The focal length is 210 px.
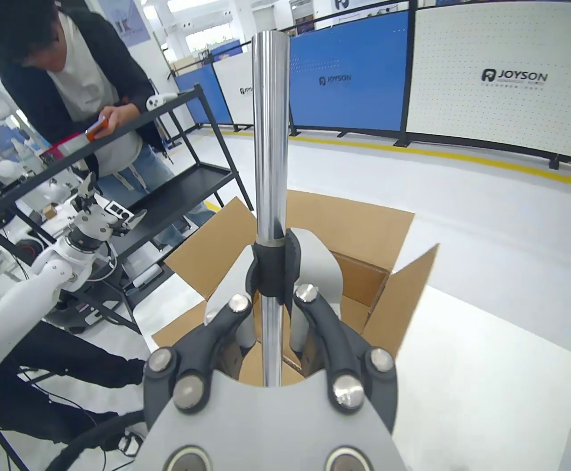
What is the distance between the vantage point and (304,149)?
2.63m

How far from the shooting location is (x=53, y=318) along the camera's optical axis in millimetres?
1476

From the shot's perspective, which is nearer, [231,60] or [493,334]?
[493,334]

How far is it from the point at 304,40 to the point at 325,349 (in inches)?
115.02

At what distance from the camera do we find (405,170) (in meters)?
1.87

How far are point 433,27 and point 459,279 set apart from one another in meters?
1.88

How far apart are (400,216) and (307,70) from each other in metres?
2.62

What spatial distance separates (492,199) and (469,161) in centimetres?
50.9

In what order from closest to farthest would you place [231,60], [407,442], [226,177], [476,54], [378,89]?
[407,442] → [226,177] → [476,54] → [378,89] → [231,60]

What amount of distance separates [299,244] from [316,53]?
280.4 centimetres

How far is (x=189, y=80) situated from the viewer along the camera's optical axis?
3.46 metres

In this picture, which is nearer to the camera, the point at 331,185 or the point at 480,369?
the point at 480,369

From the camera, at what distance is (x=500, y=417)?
329 millimetres

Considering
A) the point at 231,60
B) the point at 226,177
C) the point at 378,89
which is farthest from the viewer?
the point at 231,60

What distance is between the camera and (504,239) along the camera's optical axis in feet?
3.97

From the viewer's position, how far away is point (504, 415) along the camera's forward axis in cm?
32.8

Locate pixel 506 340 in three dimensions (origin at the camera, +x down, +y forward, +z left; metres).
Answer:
(0.193, 0.394, -0.451)

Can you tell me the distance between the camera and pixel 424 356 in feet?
1.40

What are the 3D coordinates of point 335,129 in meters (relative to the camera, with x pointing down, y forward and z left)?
(-1.364, 2.590, -0.696)

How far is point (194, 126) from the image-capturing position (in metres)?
4.02

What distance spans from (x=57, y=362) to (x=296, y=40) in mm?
3093

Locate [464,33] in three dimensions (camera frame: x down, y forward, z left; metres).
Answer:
(-1.523, 1.335, -1.355)

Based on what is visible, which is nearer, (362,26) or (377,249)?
(377,249)
